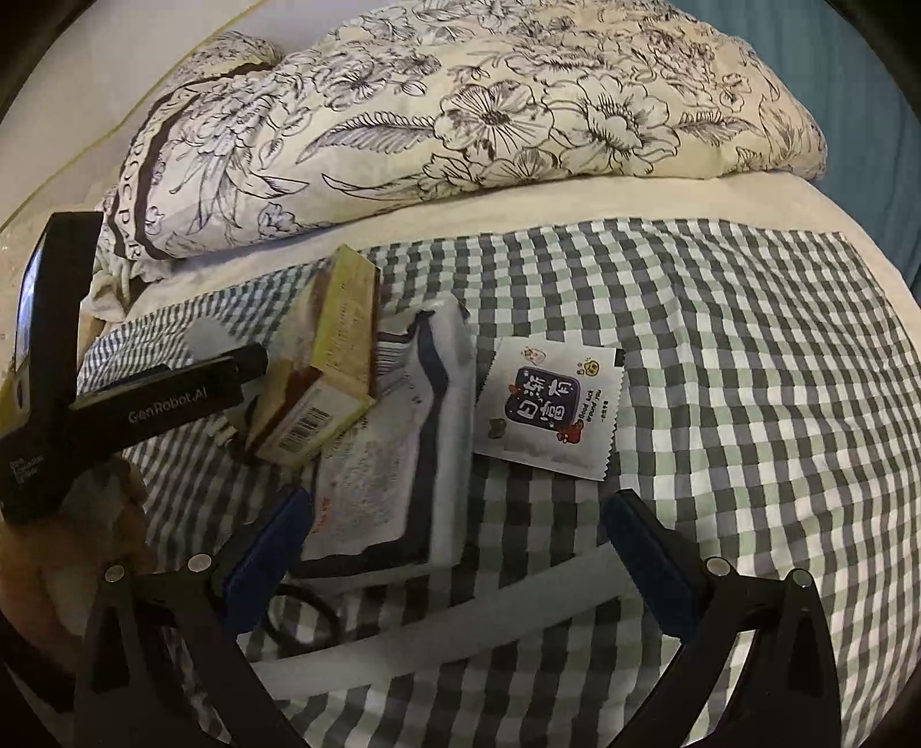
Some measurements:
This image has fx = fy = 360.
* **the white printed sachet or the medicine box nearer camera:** medicine box
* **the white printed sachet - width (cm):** 6
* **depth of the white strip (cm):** 11
